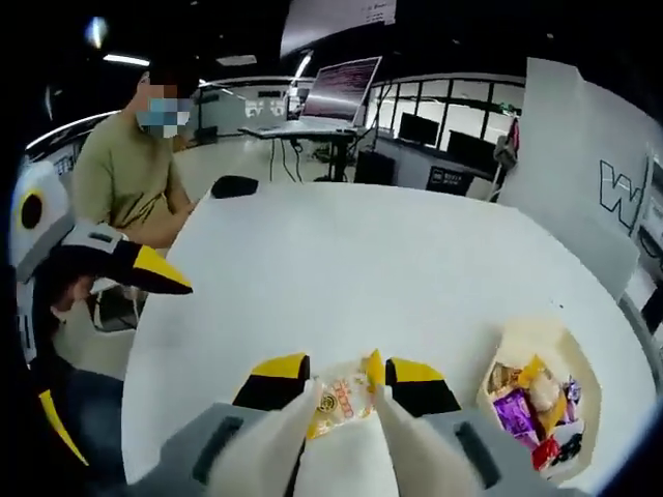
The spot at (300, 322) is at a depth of 18.2 centimeters.
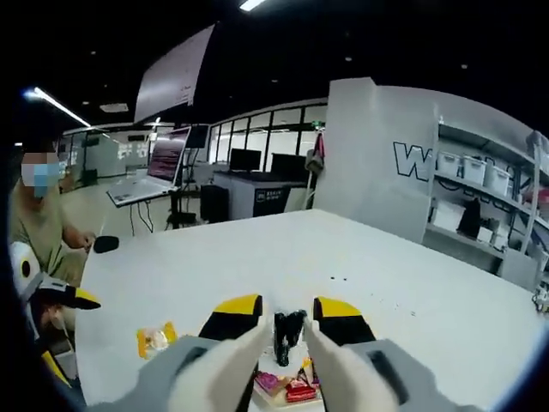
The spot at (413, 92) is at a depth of 167.2 centimeters.
